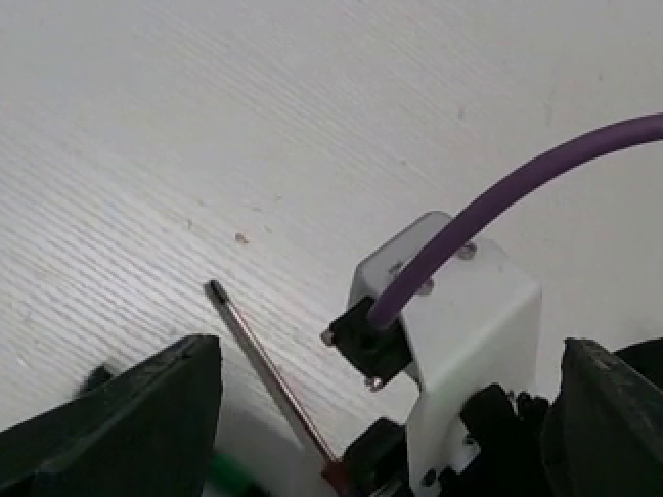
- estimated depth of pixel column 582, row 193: 47.6 cm.
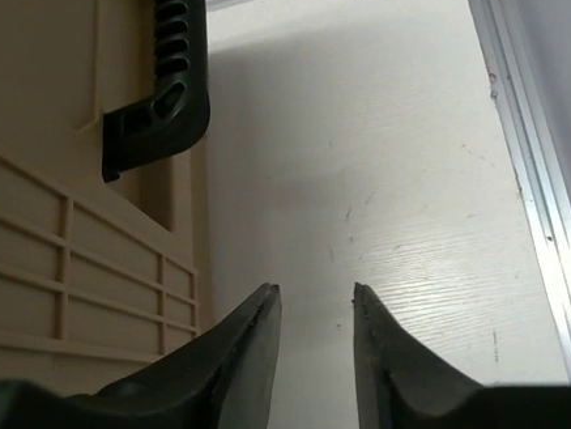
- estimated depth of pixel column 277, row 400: 47.2 cm.
